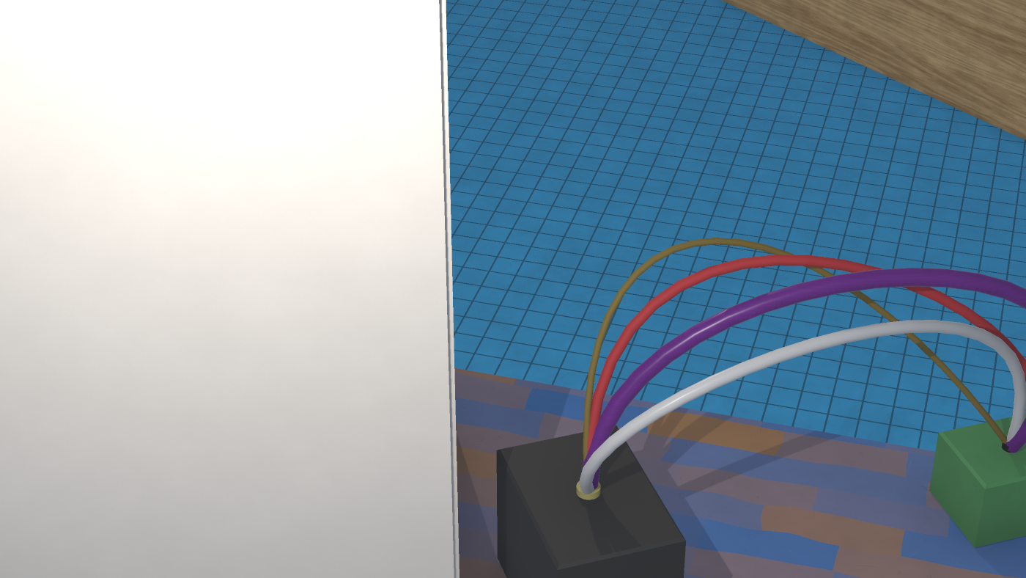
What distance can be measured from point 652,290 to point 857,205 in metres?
0.482

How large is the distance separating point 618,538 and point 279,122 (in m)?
0.397

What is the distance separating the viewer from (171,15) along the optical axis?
93.6 centimetres

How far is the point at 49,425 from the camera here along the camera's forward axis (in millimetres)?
1072

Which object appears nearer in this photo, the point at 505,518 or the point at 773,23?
the point at 505,518

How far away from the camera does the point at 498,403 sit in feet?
4.948

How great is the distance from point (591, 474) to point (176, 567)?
10.66 inches

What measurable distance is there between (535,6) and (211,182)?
321.9cm

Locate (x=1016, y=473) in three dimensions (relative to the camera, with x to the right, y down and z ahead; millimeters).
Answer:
(360, 132, 1341)

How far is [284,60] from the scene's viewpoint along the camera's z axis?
0.953 meters

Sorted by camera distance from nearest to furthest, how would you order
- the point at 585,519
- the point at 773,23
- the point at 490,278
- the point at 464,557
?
1. the point at 585,519
2. the point at 464,557
3. the point at 490,278
4. the point at 773,23

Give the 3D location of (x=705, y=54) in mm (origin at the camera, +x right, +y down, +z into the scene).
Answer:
(406, -495, 3957)

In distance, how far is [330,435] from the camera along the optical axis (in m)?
1.089

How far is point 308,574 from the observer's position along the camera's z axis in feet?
3.767

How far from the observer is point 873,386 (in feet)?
9.811

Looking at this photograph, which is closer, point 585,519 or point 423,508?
point 423,508

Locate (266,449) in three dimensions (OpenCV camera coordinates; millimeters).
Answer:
(-144, 93, 1092)

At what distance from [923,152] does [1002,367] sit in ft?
2.299

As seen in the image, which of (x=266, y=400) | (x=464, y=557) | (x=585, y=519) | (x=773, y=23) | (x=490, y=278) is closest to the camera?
(x=266, y=400)

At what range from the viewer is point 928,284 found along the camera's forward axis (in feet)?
3.982

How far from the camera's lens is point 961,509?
137.0 cm

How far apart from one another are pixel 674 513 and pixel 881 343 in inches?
69.34

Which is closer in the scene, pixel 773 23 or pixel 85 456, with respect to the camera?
pixel 85 456
